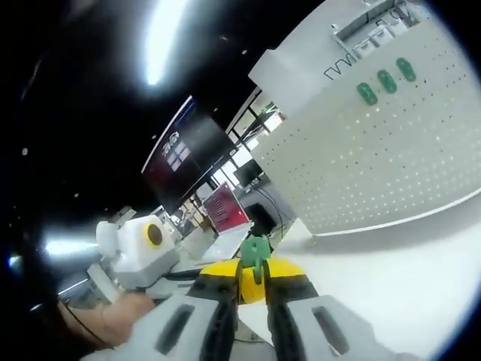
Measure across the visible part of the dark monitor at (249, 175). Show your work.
Real size ~ 34.5 cm
Endpoints: (243, 166), (253, 180)
Size in pixels = sqrt((253 - 243)**2 + (180 - 166)**2) = 17 px
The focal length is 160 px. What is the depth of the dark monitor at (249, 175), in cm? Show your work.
Distance = focal length * real size / size in pixels = 160 * 34.5 / 17 = 324.7 cm
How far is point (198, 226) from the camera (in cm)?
440.9
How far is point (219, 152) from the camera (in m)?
0.662
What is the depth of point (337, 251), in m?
0.379
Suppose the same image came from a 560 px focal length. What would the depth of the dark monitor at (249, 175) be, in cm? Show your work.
Distance = focal length * real size / size in pixels = 560 * 34.5 / 17 = 1136.5 cm
